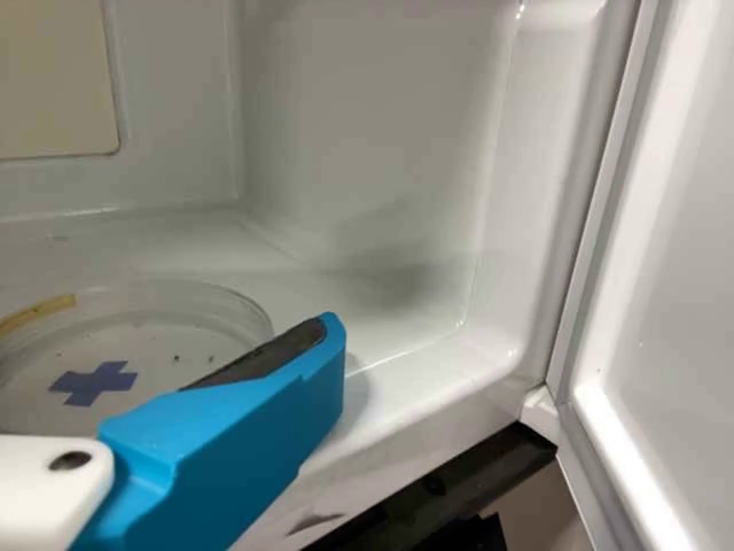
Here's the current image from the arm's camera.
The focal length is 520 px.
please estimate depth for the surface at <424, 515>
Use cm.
Looks like 19.6 centimeters.
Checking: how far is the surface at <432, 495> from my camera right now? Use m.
The camera is 0.202 meters from the surface at <432, 495>.
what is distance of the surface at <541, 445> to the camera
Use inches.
Somewhere near 9.0 inches.
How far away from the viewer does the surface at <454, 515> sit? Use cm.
Its depth is about 20.0 centimeters.
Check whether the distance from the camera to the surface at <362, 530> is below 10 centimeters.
no
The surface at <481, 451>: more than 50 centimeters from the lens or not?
no
